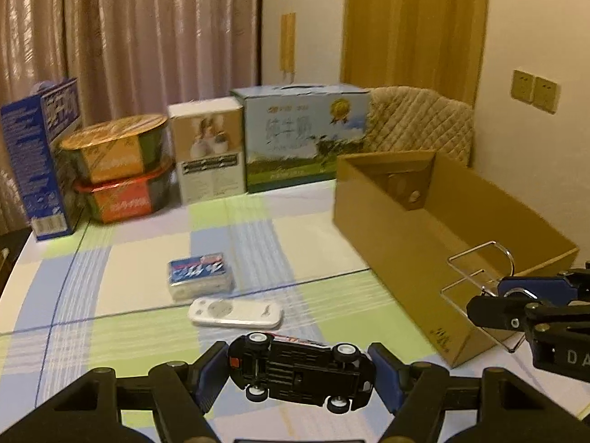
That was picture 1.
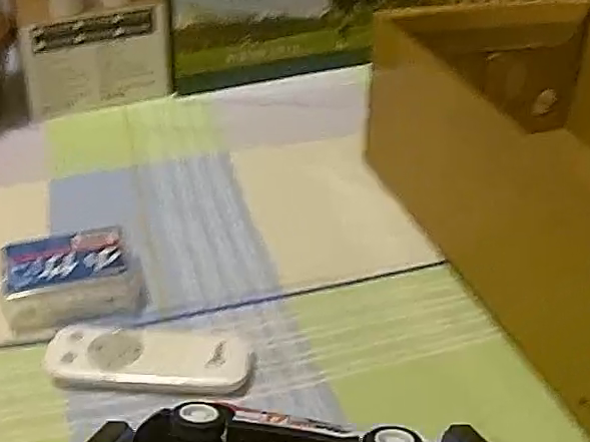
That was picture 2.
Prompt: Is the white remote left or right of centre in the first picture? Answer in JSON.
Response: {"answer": "left"}

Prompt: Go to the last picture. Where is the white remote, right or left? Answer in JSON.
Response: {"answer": "left"}

